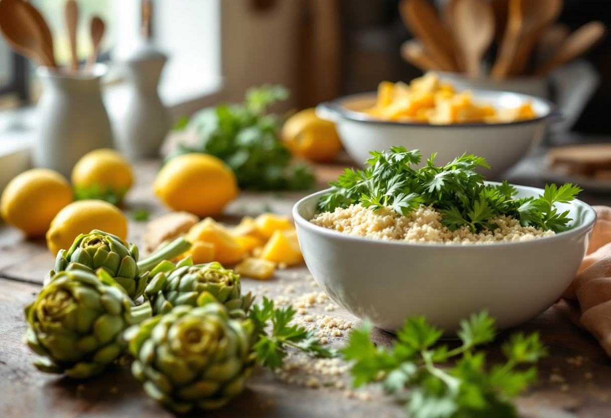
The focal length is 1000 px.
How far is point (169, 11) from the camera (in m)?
1.93
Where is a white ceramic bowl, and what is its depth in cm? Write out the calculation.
Position in the image: (444, 271)
Edge pixels: (307, 266), (576, 271)
Size in the image = sqrt((576 - 307)^2 + (271 - 266)^2) = 269 px
True size ≈ 20.8 cm
Depth = focal length * true size / size in the image = 1000 * 20.8 / 269 = 77.3 cm
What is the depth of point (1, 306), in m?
0.89
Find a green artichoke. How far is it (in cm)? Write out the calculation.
Position in the image: (114, 259)
Edge pixels: (57, 257), (186, 250)
Size in the image = sqrt((186 - 57)^2 + (257 - 250)^2) = 129 px
True size ≈ 10.7 cm
Depth = focal length * true size / size in the image = 1000 * 10.7 / 129 = 82.9 cm
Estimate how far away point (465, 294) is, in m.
0.77
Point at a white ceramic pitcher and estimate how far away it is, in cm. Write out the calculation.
Position in the image: (141, 104)
Edge pixels: (140, 159), (144, 40)
Size in the image = sqrt((144 - 140)^2 + (159 - 40)^2) = 119 px
True size ≈ 16.8 cm
Depth = focal length * true size / size in the image = 1000 * 16.8 / 119 = 141.2 cm
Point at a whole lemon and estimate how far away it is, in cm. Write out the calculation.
Position in the image: (196, 184)
Edge pixels: (155, 180), (239, 189)
Size in the image = sqrt((239 - 155)^2 + (189 - 180)^2) = 84 px
True size ≈ 9.5 cm
Depth = focal length * true size / size in the image = 1000 * 9.5 / 84 = 113.1 cm
